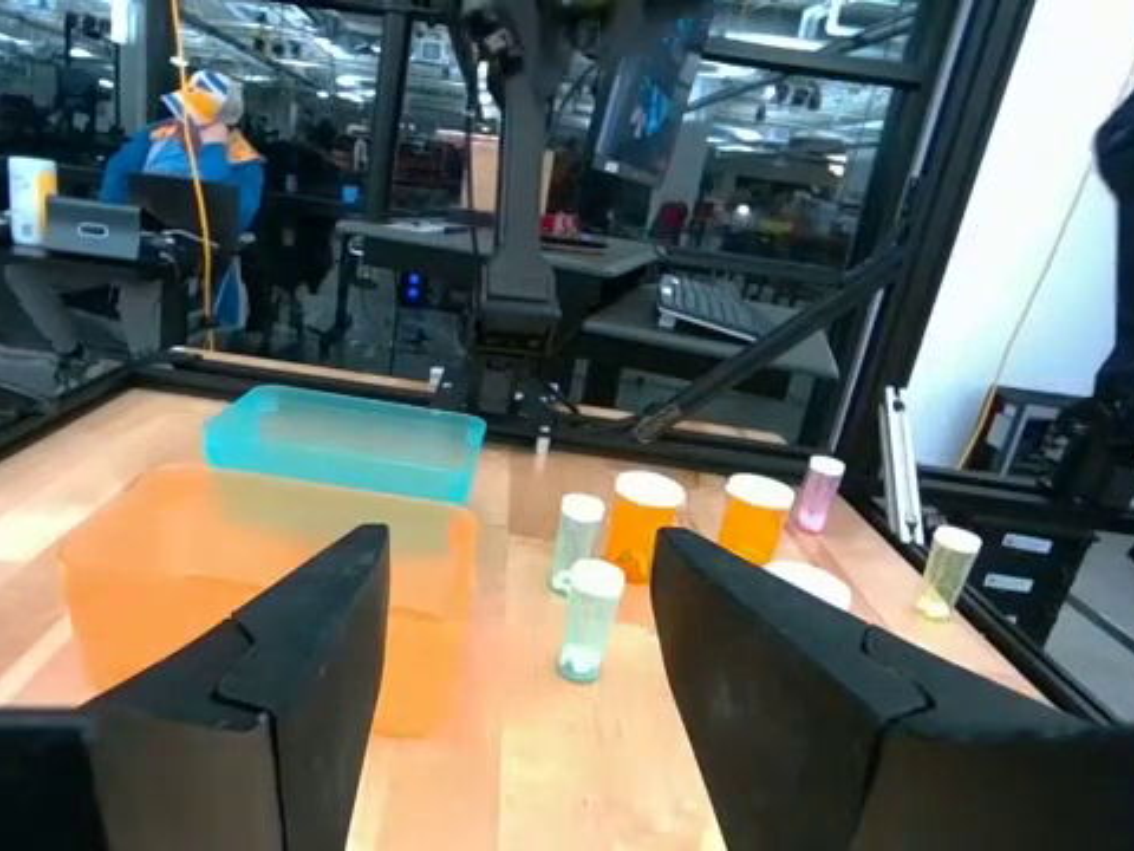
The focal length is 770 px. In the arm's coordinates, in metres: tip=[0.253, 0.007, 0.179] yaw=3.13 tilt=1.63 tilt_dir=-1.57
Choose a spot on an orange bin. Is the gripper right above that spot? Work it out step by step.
Orange bin: pixel (204, 533)
Spot straight below the gripper: below the image
Gap right in the image ≈ -0.137 m
Gap up in the image ≈ 0.313 m
Image right, in the arm's axes = (cos(yaw), sin(yaw)) = (cos(3.13), sin(3.13)) = (-1.000, 0.012)
Image up, in the arm's axes = (-sin(yaw), cos(yaw)) = (-0.012, -1.000)
Move = gap right × image right + gap up × image up = -0.137 × (-1.000, 0.012) + 0.313 × (-0.012, -1.000) = (0.133, -0.315) m
Target = tip + move = (0.253, 0.007) + (0.133, -0.315) = (0.386, -0.308) m
Length of the move = √(0.133² + (-0.315)²) = 0.342 m
Lined up (within 0.02 m)? 0.342 ≥ 0.02, so no
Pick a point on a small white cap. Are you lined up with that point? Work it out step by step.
Small white cap: pixel (598, 580)
Spot straight below the gripper: below the image
Gap right in the image ≈ 0.083 m
Gap up in the image ≈ 0.260 m
Image right, in the arm's axes = (cos(yaw), sin(yaw)) = (cos(3.13), sin(3.13)) = (-1.000, 0.012)
Image up, in the arm's axes = (-sin(yaw), cos(yaw)) = (-0.012, -1.000)
Move = gap right × image right + gap up × image up = 0.083 × (-1.000, 0.012) + 0.260 × (-0.012, -1.000) = (-0.086, -0.259) m
Target = tip + move = (0.253, 0.007) + (-0.086, -0.259) = (0.167, -0.252) m
Length of the move = √((-0.086)² + (-0.259)²) = 0.273 m
Lined up (within 0.02 m)? 0.273 ≥ 0.02, so no
